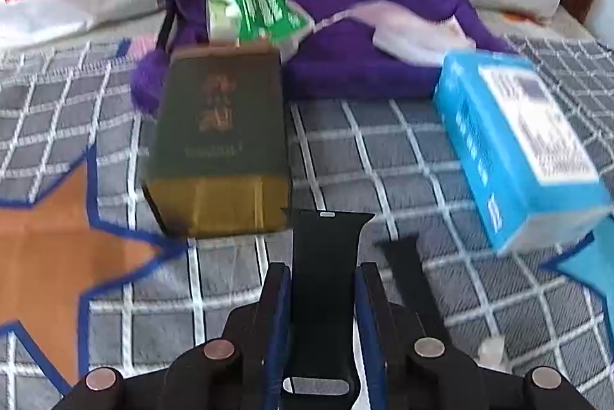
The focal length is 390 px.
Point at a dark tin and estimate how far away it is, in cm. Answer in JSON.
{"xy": [220, 149], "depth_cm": 19.8}
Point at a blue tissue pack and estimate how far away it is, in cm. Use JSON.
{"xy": [517, 142], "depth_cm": 23.2}
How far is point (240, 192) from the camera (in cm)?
20.0
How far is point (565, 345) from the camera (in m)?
0.203
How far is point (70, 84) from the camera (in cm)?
30.8
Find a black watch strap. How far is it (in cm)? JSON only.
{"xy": [325, 307], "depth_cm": 11.8}
